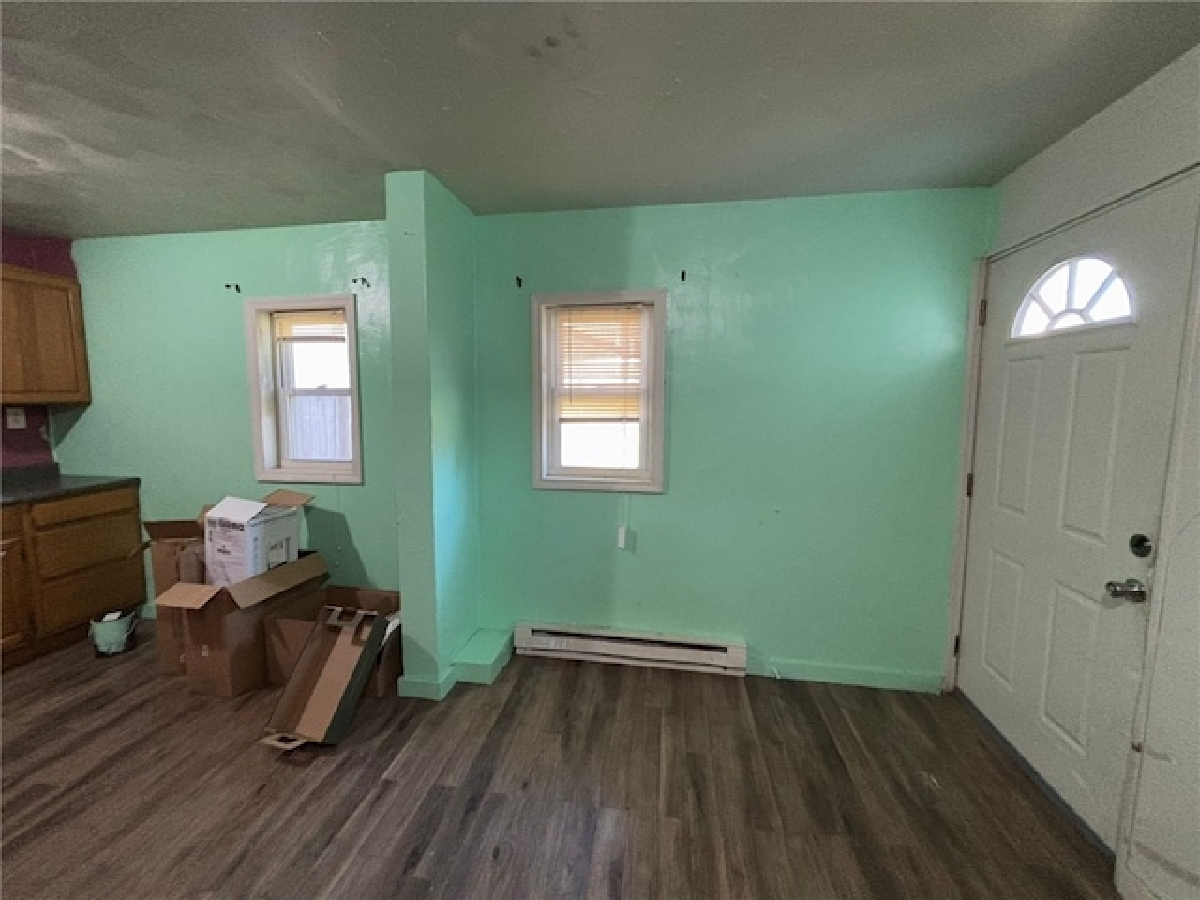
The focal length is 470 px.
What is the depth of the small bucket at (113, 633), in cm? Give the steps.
Edge pixels: (89, 632), (135, 632)
True size ≈ 27.0 cm
Size in the image = 135 - 89 = 46 px
Distance from the camera = focal length × true size / size in the image = 470 × 27.0 / 46 = 275.9 cm
